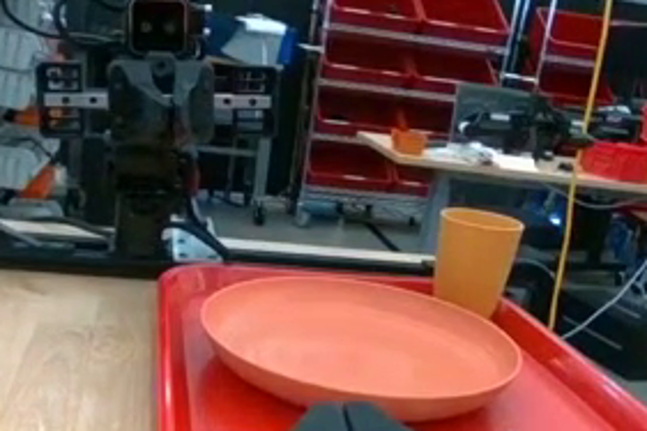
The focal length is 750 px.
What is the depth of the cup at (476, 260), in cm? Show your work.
Physical span ≈ 7.0 cm
Edge pixels: (437, 248), (510, 271)
Span in pixels = √((510 - 437)² + (271 - 248)²) = 77 px
Depth = focal length × physical span / span in pixels = 750 × 7.0 / 77 = 68.2 cm
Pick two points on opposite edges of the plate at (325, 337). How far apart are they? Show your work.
Physical span ≈ 23.4 cm
Edge pixels: (204, 323), (516, 371)
Span in pixels = √((516 - 204)² + (371 - 323)²) = 316 px
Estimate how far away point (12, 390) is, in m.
0.49
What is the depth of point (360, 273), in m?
0.81
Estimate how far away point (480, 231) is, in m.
0.68
